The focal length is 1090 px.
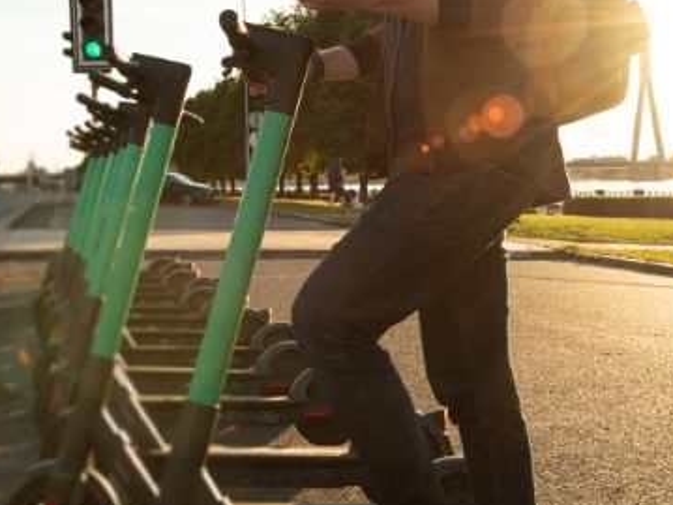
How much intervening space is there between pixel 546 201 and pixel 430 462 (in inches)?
24.1

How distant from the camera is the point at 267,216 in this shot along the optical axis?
233 cm

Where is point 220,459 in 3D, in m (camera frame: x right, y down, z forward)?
(-0.34, 0.60, 3.20)

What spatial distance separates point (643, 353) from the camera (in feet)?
23.3

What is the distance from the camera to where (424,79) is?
2.31 meters

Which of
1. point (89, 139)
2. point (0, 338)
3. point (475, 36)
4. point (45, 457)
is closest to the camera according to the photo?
point (475, 36)

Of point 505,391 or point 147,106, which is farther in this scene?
point 147,106

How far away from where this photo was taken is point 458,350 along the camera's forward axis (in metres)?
2.54

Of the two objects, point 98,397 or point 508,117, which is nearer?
point 508,117

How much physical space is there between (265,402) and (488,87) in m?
2.21

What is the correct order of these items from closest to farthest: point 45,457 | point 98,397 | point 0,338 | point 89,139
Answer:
point 98,397, point 45,457, point 89,139, point 0,338

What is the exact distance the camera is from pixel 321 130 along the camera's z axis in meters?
34.1

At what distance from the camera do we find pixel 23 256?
1446 cm

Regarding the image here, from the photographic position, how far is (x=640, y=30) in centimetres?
222

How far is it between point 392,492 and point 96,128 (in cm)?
348

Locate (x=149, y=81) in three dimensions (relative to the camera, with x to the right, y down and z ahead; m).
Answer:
(-0.50, -0.46, 2.91)

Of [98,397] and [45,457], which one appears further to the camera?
[45,457]

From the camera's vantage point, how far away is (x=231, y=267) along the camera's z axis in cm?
231

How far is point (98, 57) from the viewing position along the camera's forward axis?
128 inches

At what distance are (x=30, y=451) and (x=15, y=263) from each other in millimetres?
10079

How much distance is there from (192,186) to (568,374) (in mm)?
2562

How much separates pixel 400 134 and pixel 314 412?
1.89 meters

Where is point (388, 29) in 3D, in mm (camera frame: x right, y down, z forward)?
(125, -533, 2584)
